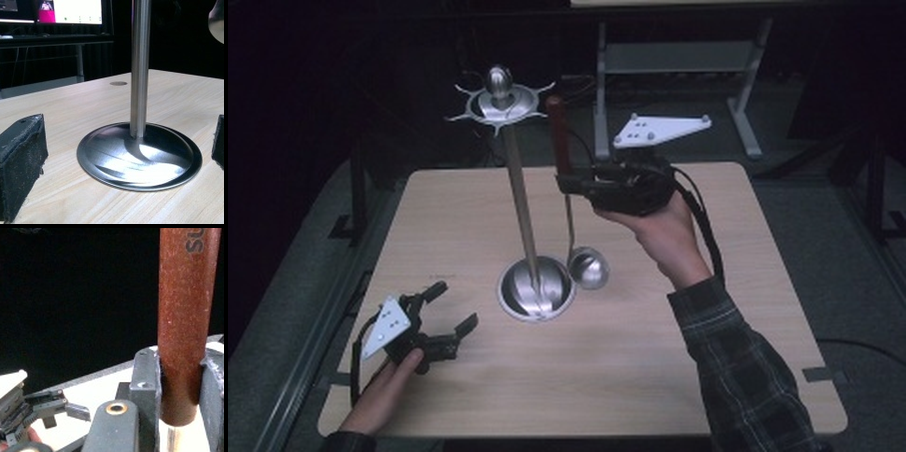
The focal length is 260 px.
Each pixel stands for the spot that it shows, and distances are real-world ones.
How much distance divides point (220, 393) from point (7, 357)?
0.980m

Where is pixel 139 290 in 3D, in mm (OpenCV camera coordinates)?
(113, -202, 1049)

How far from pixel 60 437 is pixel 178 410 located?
0.412 metres

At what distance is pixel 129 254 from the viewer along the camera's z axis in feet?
3.162

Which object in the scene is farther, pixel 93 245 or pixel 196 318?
pixel 93 245

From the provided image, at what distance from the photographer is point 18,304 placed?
89.6 centimetres

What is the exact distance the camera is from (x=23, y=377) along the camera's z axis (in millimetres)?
349

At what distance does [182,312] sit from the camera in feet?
0.250

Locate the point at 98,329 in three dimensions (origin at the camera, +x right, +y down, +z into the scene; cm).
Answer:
(-4.8, -4.2, 105.6)

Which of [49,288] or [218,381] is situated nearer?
[218,381]

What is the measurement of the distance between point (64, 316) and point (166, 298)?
3.013ft

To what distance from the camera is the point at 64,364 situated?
106.7 cm

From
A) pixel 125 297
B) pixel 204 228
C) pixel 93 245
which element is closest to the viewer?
pixel 204 228

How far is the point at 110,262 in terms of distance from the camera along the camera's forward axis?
37.36 inches

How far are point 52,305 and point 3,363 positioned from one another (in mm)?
270

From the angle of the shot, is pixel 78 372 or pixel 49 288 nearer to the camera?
pixel 49 288

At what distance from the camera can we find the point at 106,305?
1.020 metres

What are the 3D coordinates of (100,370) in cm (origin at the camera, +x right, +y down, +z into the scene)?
(-4.8, 13.5, 114.3)

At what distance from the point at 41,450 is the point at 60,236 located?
2.878ft

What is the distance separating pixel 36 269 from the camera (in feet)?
2.853

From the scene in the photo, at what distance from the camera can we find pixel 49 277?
2.931 feet

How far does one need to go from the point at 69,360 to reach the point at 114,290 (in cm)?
33.1

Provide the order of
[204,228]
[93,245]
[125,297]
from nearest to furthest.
[204,228] → [93,245] → [125,297]
